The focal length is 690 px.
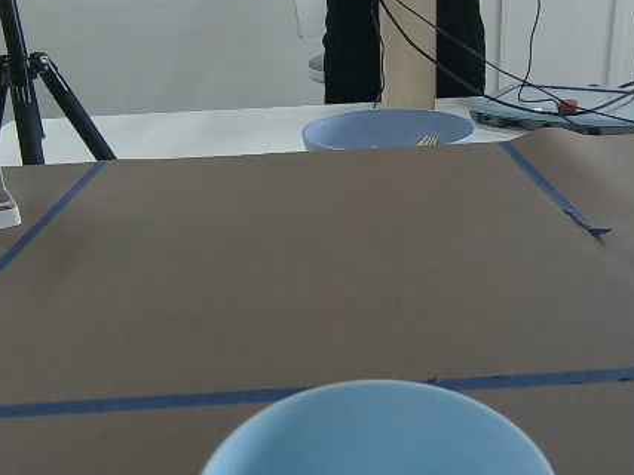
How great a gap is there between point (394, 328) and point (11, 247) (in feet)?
0.964

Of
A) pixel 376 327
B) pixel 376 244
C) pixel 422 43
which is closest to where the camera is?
pixel 376 327

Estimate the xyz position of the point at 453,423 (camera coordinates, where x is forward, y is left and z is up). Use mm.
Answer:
(175, -35, -47)

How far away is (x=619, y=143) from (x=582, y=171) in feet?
0.327

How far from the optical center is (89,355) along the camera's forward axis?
365mm

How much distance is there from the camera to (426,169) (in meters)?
0.615

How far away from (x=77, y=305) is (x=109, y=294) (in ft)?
0.062

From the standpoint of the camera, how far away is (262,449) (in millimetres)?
173

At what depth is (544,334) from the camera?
0.356 meters

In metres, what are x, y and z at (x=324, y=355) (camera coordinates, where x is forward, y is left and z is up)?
(0.351, -0.004, -0.060)

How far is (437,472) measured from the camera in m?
0.181

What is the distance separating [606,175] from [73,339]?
434 millimetres

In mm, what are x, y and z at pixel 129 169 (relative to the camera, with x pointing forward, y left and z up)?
(661, 177, 64)

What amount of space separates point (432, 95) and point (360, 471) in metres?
1.126

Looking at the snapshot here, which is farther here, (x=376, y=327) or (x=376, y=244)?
(x=376, y=244)

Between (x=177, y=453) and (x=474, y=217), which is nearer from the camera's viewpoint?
(x=177, y=453)

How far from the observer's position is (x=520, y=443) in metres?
0.163

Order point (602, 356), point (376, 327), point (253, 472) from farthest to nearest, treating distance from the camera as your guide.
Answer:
point (376, 327), point (602, 356), point (253, 472)

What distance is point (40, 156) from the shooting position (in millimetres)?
809

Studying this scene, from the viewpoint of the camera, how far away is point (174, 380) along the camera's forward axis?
33.9cm

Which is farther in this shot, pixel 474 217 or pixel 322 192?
pixel 322 192

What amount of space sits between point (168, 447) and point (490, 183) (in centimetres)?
37.1

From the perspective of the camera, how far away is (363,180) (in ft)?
1.963
